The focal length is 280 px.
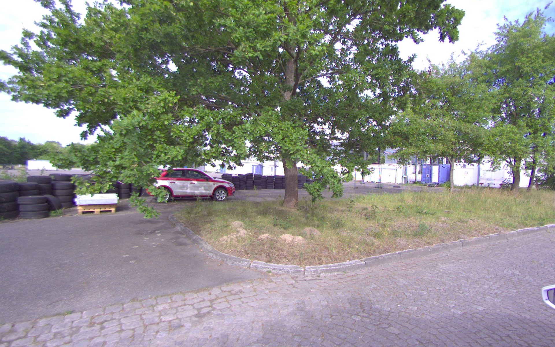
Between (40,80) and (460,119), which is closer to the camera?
(40,80)

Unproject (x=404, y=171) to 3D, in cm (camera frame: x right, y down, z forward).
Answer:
(1886, -60, 4290)

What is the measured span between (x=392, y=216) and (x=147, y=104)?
6915 mm

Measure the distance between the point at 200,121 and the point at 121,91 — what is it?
4.13 ft

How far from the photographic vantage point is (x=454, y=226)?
7.38m

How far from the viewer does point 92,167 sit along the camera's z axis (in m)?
4.66

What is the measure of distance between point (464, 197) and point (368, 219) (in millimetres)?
6884

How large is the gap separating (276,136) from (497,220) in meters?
7.82

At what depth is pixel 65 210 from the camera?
8.92 meters

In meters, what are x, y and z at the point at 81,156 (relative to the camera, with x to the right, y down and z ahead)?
(-3.44, -0.32, 4.95)

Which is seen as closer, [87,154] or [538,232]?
[87,154]

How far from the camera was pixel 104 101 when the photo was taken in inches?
196

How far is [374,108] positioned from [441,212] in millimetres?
4396

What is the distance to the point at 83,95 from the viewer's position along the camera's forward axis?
176 inches

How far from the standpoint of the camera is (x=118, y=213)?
872cm

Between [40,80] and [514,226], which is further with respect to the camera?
[514,226]

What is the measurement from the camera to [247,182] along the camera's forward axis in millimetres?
20305

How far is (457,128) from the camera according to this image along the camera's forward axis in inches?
600

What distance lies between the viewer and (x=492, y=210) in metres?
10.3

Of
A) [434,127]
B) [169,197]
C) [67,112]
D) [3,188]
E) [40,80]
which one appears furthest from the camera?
[434,127]

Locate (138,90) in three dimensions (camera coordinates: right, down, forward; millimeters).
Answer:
(-2262, -1304, 4550)

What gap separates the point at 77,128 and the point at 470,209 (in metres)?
11.4

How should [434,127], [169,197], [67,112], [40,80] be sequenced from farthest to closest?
1. [434,127]
2. [169,197]
3. [67,112]
4. [40,80]
